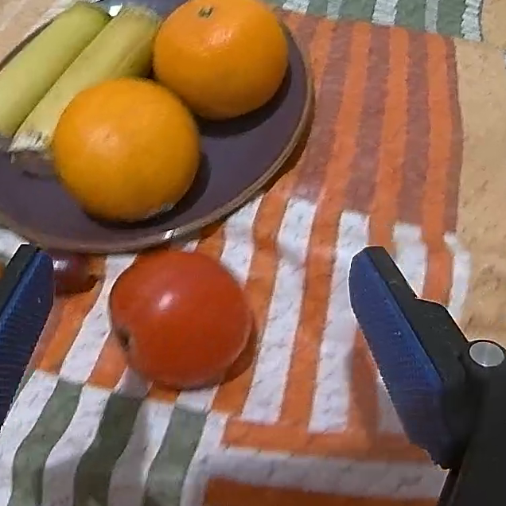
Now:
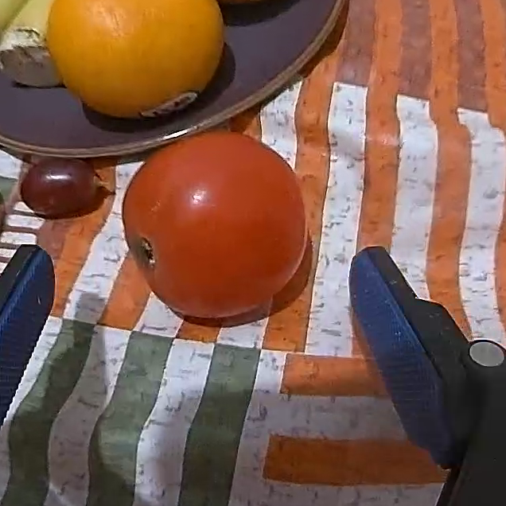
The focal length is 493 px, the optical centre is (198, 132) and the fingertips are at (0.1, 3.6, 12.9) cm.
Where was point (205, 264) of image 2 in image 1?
[170, 347]
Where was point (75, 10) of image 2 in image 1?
[76, 132]
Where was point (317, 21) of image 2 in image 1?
[283, 139]
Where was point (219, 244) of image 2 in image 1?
[181, 334]
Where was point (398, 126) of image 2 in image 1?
[336, 242]
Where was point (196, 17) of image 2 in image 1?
[176, 147]
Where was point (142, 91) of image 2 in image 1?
[128, 205]
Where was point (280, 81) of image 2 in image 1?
[244, 196]
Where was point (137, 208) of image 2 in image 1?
[120, 303]
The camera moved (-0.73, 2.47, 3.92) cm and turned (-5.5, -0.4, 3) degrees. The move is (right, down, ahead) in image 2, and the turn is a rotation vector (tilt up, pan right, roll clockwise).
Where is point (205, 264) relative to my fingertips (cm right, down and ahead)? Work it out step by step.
Same point in image 1: (170, 347)
Lens distortion: too large to triangulate
Estimated depth ≈ 11.3 cm
Right of the camera = (x - centre x) * depth / focal length = (205 - 198) * 11.3 / 493 = 0.2 cm
Down from the camera = (y - centre y) * depth / focal length = (264 - 132) * 11.3 / 493 = 3.0 cm
Offset = (right, down, depth) - fingertips = (0.2, 3.0, 11.3) - (0.1, 3.6, 12.9) = (0.1, -0.6, -1.6) cm
Would closing now pinch that exact spot? yes
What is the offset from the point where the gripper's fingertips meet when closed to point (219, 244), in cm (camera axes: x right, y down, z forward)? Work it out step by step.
Same point in image 1: (181, 334)
Lens distortion: too large to triangulate
Estimated depth ≈ 11.2 cm
Right of the camera = (x - centre x) * depth / focal length = (219 - 198) * 11.2 / 493 = 0.5 cm
Down from the camera = (y - centre y) * depth / focal length = (244 - 132) * 11.2 / 493 = 2.5 cm
Offset = (right, down, depth) - fingertips = (0.5, 2.5, 11.2) - (0.1, 3.6, 12.9) = (0.4, -1.1, -1.7) cm
Would closing now pinch that exact spot? maybe
